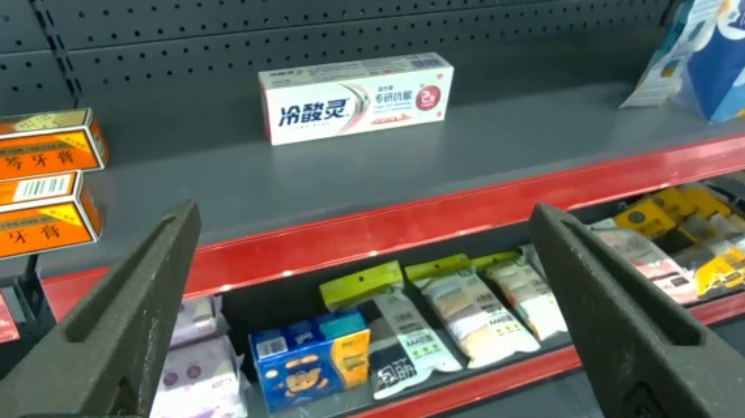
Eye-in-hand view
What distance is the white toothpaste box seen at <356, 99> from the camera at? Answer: Somewhere near 41.6 centimeters.
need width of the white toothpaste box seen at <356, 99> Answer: My estimate is 7.0 centimeters.
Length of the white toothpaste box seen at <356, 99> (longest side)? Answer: Around 19.3 centimeters, longest side.
